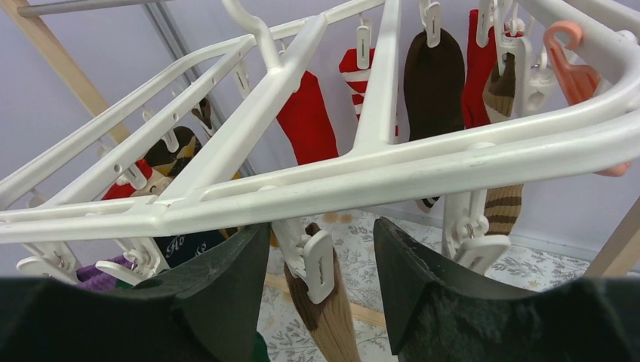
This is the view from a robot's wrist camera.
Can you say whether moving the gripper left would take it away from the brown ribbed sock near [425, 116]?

Yes

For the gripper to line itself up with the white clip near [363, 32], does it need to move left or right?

right

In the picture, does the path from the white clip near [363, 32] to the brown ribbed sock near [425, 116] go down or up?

down

